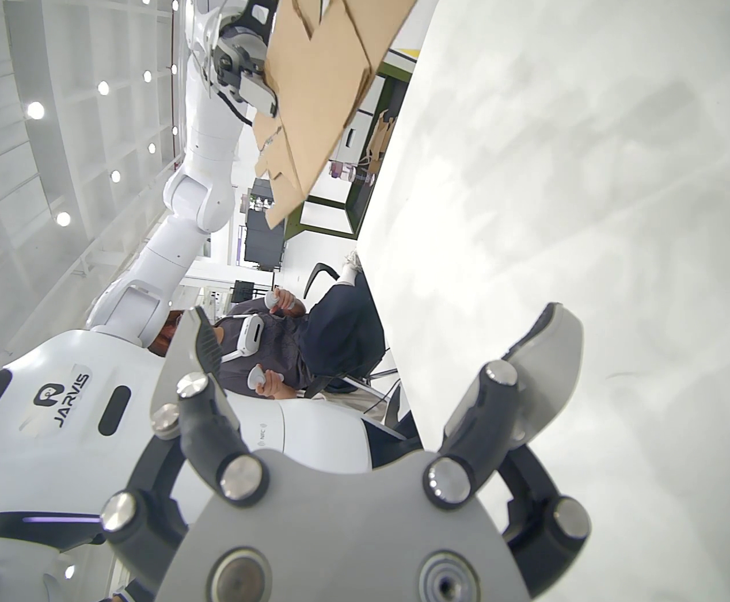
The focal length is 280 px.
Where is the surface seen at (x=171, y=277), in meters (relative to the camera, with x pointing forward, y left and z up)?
(0.545, 0.405, 0.050)

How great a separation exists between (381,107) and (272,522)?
1348mm

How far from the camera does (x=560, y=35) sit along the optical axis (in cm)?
25.0

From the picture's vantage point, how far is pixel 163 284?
541 mm

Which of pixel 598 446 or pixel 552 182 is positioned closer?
pixel 598 446

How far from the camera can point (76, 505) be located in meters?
0.290

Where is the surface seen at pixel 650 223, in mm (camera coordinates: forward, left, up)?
(190, -214, 57)

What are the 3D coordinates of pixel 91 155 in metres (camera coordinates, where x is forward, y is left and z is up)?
(4.220, 4.838, 2.564)

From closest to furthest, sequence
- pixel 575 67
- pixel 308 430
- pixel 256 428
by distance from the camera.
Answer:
1. pixel 575 67
2. pixel 256 428
3. pixel 308 430

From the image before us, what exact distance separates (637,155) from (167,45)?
8785mm

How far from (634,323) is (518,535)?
8.44 inches

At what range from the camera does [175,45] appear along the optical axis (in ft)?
17.280

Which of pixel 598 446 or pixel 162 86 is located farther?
pixel 162 86

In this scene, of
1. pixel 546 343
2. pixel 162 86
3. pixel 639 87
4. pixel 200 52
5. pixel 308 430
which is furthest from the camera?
pixel 162 86

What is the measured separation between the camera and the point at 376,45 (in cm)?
13.1

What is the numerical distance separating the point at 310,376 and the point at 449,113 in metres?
0.869

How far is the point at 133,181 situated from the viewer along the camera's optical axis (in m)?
5.403

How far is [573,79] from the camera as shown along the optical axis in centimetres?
24.2

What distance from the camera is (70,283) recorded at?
4273mm

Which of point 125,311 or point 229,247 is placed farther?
point 229,247

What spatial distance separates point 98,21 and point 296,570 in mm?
7289

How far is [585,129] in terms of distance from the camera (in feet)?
0.768

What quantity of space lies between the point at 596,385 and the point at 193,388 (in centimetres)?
28.5
